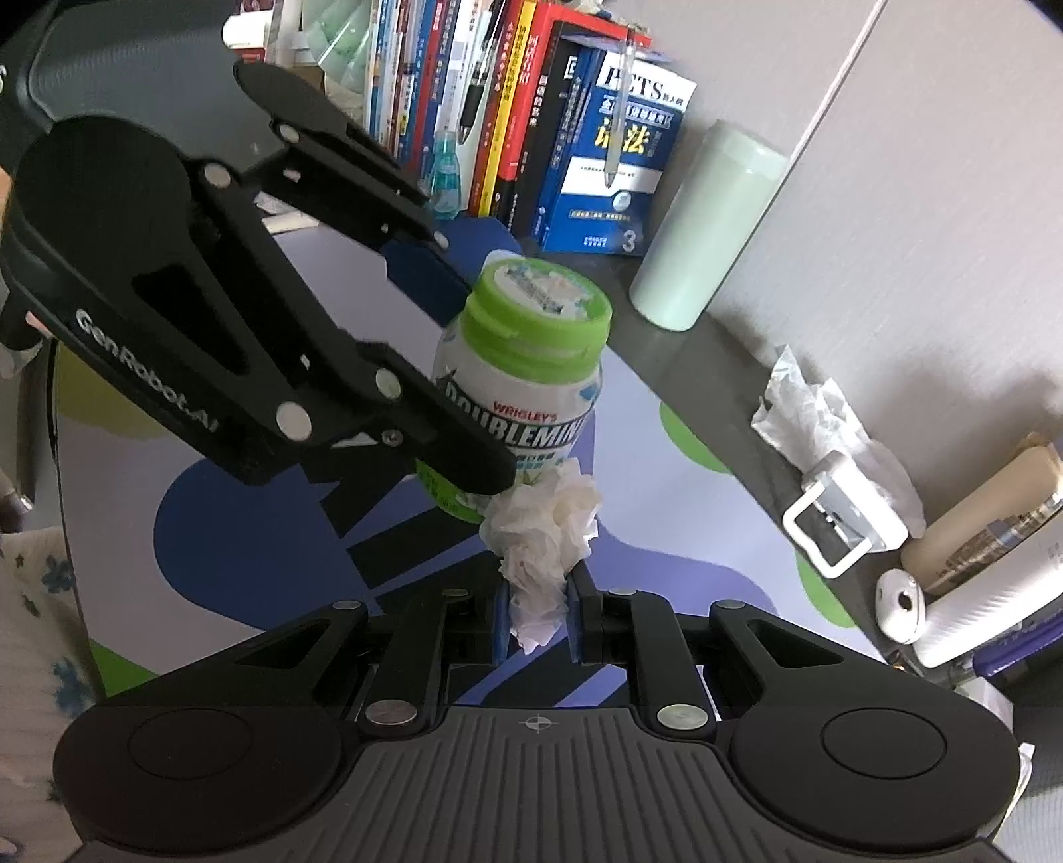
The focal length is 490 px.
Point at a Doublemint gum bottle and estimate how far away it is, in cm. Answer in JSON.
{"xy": [518, 360], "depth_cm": 11.6}
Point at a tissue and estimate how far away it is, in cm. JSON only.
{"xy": [806, 421], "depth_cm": 31.3}
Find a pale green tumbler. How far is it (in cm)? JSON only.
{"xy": [725, 193], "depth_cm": 28.1}
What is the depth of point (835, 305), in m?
0.328
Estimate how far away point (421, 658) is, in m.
0.070
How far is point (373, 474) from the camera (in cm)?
22.2
